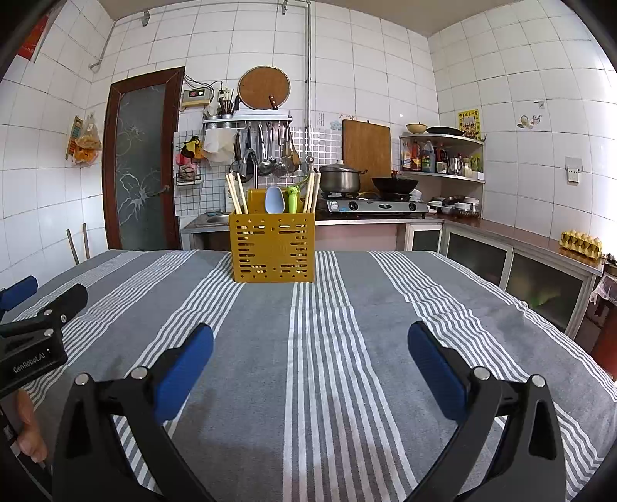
Depth check: is the surface at 316,369 in front of the surface at 196,66 from the camera's point of view? -> yep
Which has the larger depth value, the surface at 462,216 or the surface at 494,261? Reply in plain English. -> The surface at 462,216.
Along the viewing direction, how far away is the surface at 173,232? Reply in plain English. -> Around 149.1 cm.
Camera-to-surface at 332,385 range? Reply in plain English. -> I'd estimate 19.8 cm.
Say the depth of the surface at 294,82. Reply in plain English. -> 141.6 cm or so.
